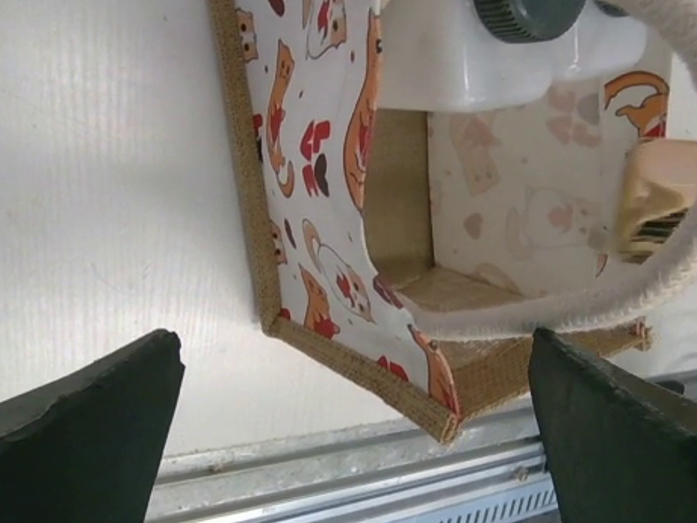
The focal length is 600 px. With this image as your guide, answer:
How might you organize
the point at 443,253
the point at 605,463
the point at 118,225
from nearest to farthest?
the point at 605,463, the point at 118,225, the point at 443,253

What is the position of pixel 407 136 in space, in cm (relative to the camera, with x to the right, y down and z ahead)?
(3.6, -7.7, 36.5)

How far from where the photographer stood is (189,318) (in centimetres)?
32.7

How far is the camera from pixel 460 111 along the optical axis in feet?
0.612

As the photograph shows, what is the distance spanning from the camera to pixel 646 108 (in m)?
0.254

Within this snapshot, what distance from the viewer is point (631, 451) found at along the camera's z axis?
0.091 metres

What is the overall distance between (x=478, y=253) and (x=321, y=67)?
0.571 feet

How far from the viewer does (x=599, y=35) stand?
0.201 metres

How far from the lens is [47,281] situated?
0.286 m

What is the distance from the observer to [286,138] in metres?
0.254

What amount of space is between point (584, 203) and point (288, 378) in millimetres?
202

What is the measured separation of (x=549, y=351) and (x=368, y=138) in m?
0.087

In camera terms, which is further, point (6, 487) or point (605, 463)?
point (605, 463)

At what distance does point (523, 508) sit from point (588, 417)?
0.494 m

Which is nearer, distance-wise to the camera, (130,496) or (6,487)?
(6,487)

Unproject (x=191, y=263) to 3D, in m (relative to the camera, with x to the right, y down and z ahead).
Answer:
(-0.084, 0.001, 0.319)

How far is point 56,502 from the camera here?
8.9cm
